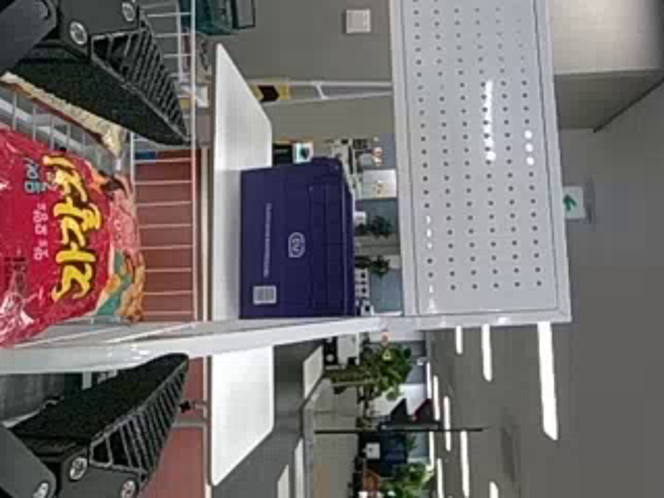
> The point at x=465, y=98 is how far from the camera?
The depth is 1.7 feet.
> Roughly how much farther back than the point at x=299, y=30 is the point at x=594, y=218?
About 1.8 feet further away.
> the point at x=474, y=146 further from lens than the point at x=326, y=272
True or false?
False.
> what depth is the point at x=436, y=135 at
The camera is 1.7 feet from the point at x=436, y=135.
